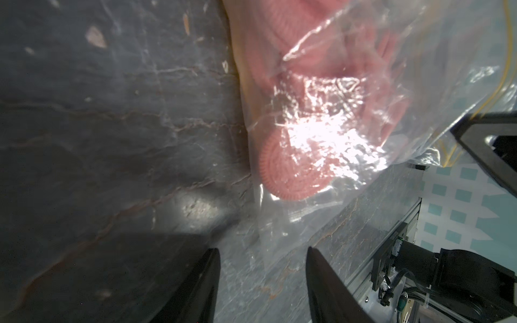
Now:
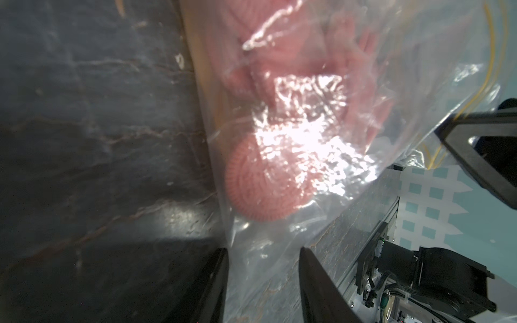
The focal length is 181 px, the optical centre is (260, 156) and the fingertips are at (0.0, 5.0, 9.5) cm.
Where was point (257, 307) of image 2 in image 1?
[278, 281]
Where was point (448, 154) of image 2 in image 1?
[464, 153]
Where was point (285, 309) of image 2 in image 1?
[302, 289]
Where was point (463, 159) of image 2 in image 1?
[479, 157]
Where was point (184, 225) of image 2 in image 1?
[223, 200]
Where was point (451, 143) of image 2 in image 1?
[466, 142]
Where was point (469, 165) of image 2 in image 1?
[486, 164]
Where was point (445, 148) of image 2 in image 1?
[460, 147]
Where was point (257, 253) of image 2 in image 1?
[279, 230]
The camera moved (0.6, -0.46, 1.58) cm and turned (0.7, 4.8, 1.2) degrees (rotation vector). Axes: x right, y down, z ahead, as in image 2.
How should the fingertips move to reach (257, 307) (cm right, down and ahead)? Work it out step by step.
Match in image 1: (278, 281)
Lens distortion: small
Corrected for the turn = (278, 281) rotated by (-0.7, -4.8, -1.2) degrees = (266, 283)
Shift in y = 283 − 307 = -24 px
Pixels from centre = 283 − 156 = 127 px
Depth = (focal length × move down − pixels from centre × move ahead) / shift = (181 × (-0.46) − 127 × 1.58) / (-24) = (-83.26 − 200.66) / (-24) = -283.92 / (-24) = 11.8 cm
Right of the camera ≈ -0.2 cm
Down from the camera ≈ 9.2 cm
From the fingertips = (right, down, depth) − fingertips = (-0.2, 9.2, 11.8) − (0.0, 5.0, 9.5) = (-0.2, 4.2, 2.3) cm
Between the fingers? no
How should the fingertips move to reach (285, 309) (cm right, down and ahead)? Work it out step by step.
Match in image 1: (302, 289)
Lens distortion: small
Corrected for the turn = (302, 289) rotated by (-0.7, -4.8, -1.2) degrees = (289, 289)
Shift in y = 289 − 309 = -20 px
Pixels from centre = 289 − 156 = 133 px
Depth = (focal length × move down − pixels from centre × move ahead) / shift = (181 × (-0.46) − 133 × 1.58) / (-20) = (-83.26 − 210.14) / (-20) = -293.4 / (-20) = 14.7 cm
Right of the camera ≈ 2.0 cm
Down from the camera ≈ 11.6 cm
From the fingertips = (right, down, depth) − fingertips = (2.0, 11.6, 14.7) − (0.0, 5.0, 9.5) = (2.0, 6.6, 5.2) cm
Between the fingers? no
